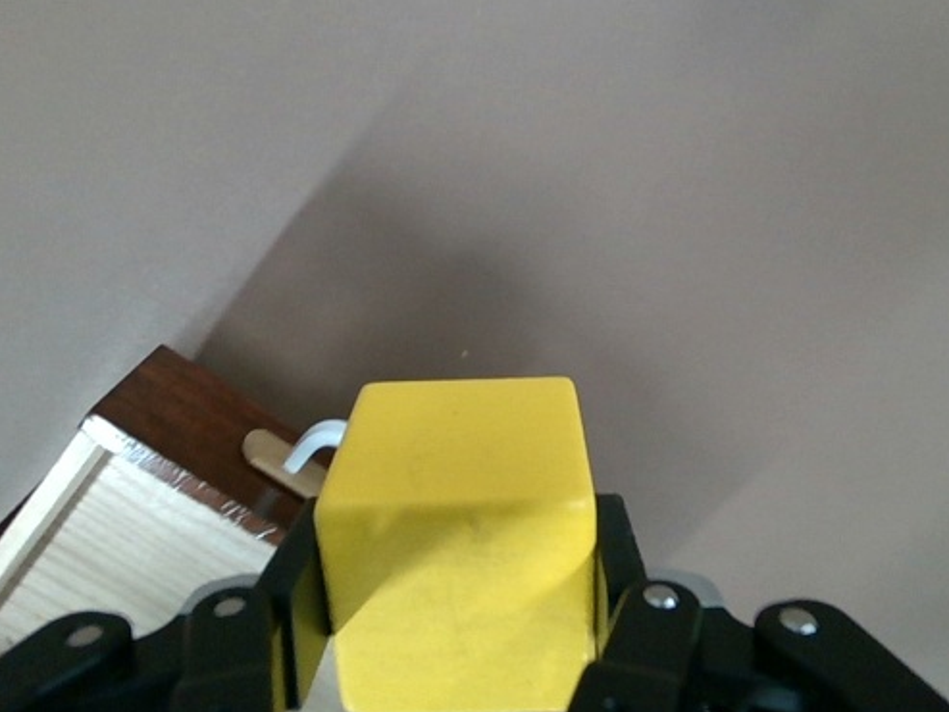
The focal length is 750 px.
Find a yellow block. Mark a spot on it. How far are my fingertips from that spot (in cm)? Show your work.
Where the fingertips would meet: pixel (464, 531), depth ≈ 16.4 cm
Yellow block: pixel (455, 508), depth ≈ 12.8 cm
Forward = object depth - fingertip depth = 12.8 - 16.4 = -3.6 cm
Right of the fingertips ≈ 0.1 cm
Down from the fingertips ≈ -1.7 cm
Distance = √(forward² + right² + down²) = √((-3.6)² + 0.1² + (-1.7)²) = 4.0 cm
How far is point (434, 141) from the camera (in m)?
0.438
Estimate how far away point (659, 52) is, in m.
0.429
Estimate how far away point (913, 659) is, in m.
0.574
